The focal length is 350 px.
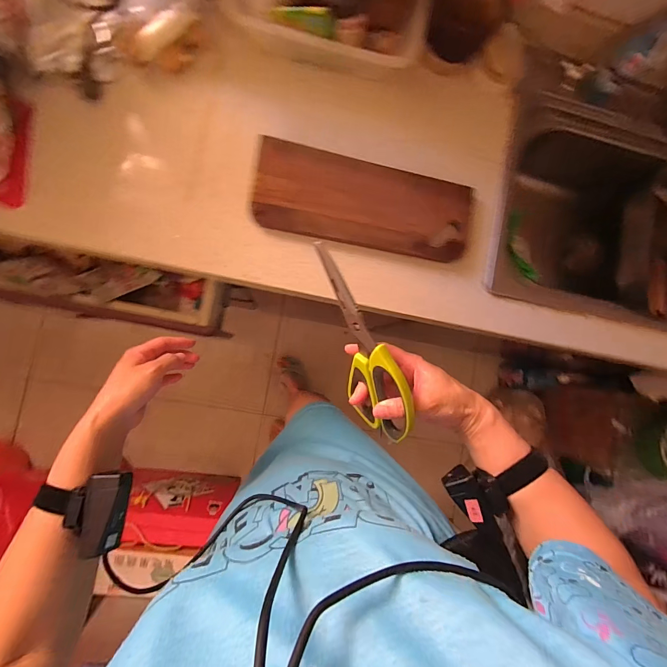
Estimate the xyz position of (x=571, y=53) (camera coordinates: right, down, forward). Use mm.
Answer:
(391, -461, 576)

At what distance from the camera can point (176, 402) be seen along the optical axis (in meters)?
1.239

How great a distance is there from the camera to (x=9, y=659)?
0.269m

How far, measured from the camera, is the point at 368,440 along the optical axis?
0.618 meters

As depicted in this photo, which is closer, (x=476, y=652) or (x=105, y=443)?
(x=476, y=652)

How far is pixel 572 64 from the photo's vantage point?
1.813 feet

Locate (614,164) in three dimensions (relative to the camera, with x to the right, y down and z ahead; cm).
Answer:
(63.9, -38.5, 79.7)

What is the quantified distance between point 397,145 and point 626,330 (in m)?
0.533

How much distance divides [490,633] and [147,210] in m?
0.601

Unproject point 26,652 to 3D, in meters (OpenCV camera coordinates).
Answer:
(-0.243, 0.253, 0.277)

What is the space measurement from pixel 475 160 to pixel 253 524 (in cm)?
61.1

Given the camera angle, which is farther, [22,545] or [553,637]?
[22,545]

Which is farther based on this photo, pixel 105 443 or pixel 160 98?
pixel 160 98

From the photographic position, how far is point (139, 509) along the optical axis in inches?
36.64

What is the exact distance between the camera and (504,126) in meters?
0.562

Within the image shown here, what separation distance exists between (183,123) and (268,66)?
15.5 centimetres

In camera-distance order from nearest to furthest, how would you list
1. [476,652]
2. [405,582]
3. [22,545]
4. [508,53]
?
[476,652] < [405,582] < [22,545] < [508,53]

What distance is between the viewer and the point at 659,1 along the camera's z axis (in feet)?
1.763

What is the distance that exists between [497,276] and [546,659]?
1.671 ft

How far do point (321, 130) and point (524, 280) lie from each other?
41.6 cm

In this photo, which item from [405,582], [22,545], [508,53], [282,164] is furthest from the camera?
[508,53]

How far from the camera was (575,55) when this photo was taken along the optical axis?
0.573 meters

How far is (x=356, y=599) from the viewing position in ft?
0.681
